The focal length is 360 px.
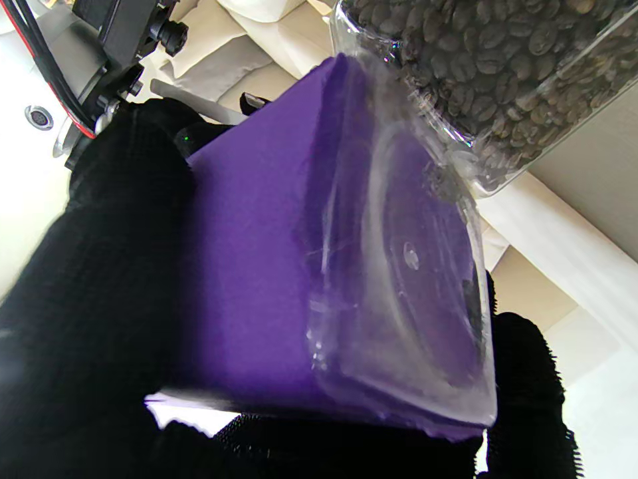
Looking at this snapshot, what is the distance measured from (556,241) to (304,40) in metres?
0.578

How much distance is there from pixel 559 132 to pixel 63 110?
236 millimetres

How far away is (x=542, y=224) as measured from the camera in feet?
1.350

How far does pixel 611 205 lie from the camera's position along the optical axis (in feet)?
1.118

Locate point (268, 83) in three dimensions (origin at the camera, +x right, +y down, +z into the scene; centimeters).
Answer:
(-9.6, -29.4, 69.9)

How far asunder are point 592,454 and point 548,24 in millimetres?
369

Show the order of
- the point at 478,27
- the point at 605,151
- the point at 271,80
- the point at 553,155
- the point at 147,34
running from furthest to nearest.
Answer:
the point at 271,80
the point at 553,155
the point at 605,151
the point at 147,34
the point at 478,27

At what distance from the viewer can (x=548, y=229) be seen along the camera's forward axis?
0.408 m

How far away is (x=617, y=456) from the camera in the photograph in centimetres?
31.5

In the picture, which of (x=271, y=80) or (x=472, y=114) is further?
(x=271, y=80)

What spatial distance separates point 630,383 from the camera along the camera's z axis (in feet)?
1.090

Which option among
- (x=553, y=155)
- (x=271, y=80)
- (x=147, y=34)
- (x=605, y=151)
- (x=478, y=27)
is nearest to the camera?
(x=478, y=27)

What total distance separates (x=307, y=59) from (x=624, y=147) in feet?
1.831

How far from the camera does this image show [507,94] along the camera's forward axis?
13.9 centimetres

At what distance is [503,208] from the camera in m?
0.431

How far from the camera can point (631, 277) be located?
1.200ft

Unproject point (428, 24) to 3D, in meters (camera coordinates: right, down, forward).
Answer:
(0.040, -0.078, 0.137)

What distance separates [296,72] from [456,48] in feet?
2.000

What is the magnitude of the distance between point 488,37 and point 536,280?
336 millimetres

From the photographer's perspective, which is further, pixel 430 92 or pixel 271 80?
pixel 271 80

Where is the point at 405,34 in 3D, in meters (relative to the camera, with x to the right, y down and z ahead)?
(0.032, -0.076, 0.139)

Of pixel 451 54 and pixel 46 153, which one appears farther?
pixel 46 153

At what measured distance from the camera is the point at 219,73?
0.774 m
